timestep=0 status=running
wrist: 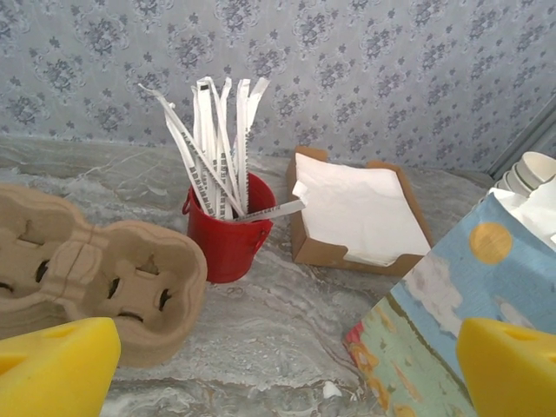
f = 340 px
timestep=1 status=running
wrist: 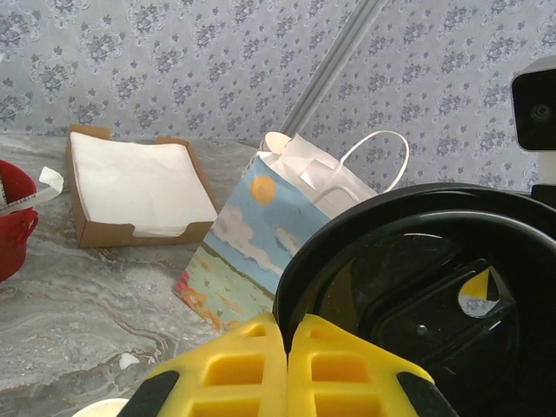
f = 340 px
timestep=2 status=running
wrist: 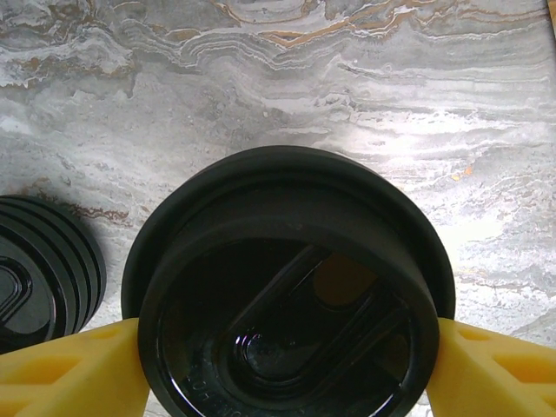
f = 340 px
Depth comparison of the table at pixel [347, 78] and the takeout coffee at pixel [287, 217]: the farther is the table.
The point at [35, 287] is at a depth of seventeen centimetres.
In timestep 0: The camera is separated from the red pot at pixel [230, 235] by thirty-seven centimetres.
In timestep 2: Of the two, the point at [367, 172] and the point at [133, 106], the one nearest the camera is the point at [367, 172].
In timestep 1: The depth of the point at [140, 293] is forty-seven centimetres.
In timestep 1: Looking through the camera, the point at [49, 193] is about thirty-one centimetres away.
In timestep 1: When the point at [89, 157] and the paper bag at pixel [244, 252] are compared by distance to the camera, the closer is the paper bag at pixel [244, 252].
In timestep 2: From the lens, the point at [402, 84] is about eighteen centimetres away.
